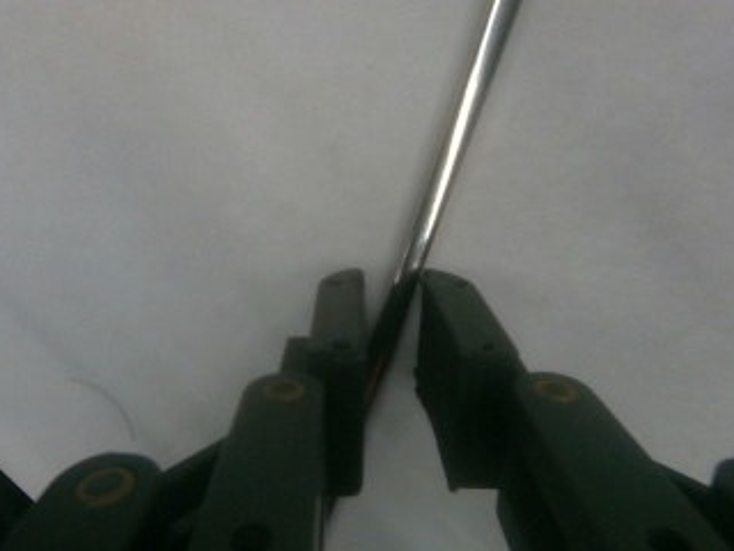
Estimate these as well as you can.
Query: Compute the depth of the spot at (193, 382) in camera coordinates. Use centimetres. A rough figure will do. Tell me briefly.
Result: 11 centimeters, roughly.
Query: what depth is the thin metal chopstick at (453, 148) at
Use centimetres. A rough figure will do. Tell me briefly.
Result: 11 centimeters from the camera.
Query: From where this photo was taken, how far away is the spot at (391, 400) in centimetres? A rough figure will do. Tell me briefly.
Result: The spot at (391, 400) sits about 11 centimeters away.
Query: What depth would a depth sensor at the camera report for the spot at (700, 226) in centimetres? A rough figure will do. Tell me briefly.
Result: About 11 centimeters from the camera.
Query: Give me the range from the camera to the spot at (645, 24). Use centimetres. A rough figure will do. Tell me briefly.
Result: I'd estimate 10 centimeters.
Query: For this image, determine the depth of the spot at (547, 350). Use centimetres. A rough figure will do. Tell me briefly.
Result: Roughly 11 centimeters from the viewpoint.
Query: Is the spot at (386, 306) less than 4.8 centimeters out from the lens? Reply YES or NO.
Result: NO.
